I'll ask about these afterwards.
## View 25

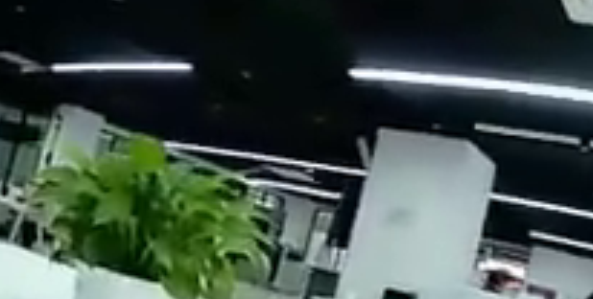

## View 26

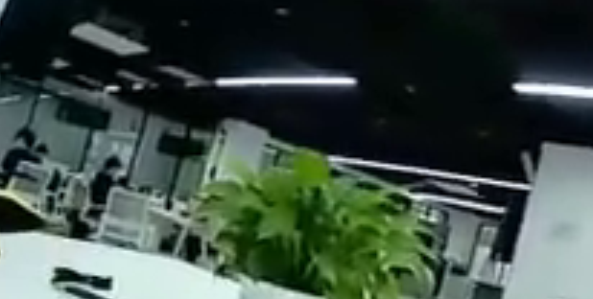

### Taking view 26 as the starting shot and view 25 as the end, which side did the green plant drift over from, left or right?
right

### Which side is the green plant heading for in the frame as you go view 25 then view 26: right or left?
right

